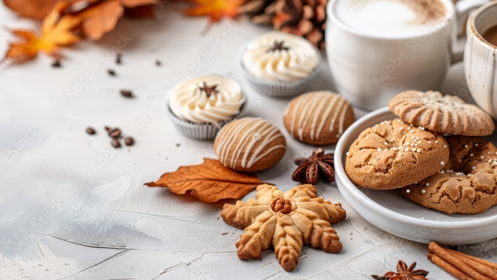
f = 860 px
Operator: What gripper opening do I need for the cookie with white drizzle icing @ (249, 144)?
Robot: 2 inches.
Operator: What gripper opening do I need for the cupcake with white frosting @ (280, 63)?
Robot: 2 inches.
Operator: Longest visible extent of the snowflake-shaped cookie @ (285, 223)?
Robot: 3 inches.
